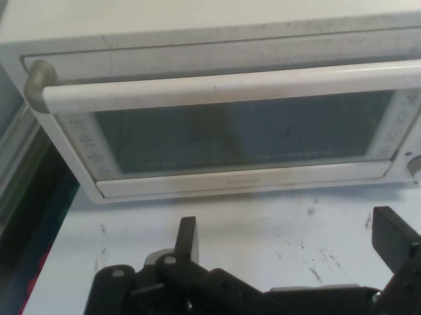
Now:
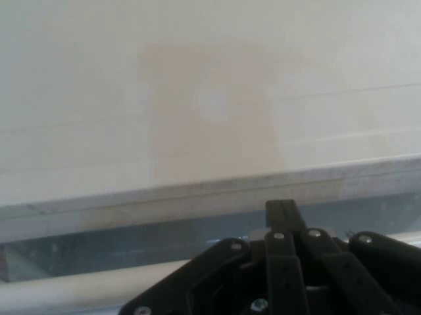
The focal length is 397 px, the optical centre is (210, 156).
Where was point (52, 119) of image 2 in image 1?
out of view
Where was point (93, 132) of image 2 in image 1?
out of view
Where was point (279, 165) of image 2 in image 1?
[273, 18]
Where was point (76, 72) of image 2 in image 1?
out of view
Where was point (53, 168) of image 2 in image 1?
[118, 18]
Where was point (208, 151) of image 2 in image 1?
[223, 10]
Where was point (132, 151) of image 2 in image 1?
[171, 10]
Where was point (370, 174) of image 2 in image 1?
[339, 31]
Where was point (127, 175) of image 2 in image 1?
[167, 22]
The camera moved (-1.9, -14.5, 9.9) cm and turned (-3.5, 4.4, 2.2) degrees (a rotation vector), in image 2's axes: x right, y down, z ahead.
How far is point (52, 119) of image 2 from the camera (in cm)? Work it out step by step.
Same point in image 1: out of view, so can't triangulate
Depth by eye: about 25.1 cm
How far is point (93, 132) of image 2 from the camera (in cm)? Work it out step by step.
Same point in image 1: out of view, so can't triangulate
Depth by eye: about 24.5 cm
